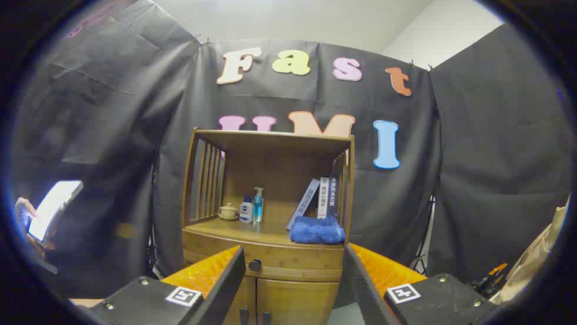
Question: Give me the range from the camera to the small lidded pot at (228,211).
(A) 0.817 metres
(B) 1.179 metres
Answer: (A)

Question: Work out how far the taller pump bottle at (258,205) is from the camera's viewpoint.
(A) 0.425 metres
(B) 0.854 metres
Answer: (B)

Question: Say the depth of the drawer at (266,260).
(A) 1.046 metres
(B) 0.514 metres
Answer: (B)

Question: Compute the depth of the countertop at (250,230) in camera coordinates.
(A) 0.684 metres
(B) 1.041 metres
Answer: (A)

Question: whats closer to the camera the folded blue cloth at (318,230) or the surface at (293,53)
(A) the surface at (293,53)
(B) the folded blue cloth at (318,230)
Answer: (B)

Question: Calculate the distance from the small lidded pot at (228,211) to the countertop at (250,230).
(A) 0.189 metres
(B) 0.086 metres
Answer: (A)

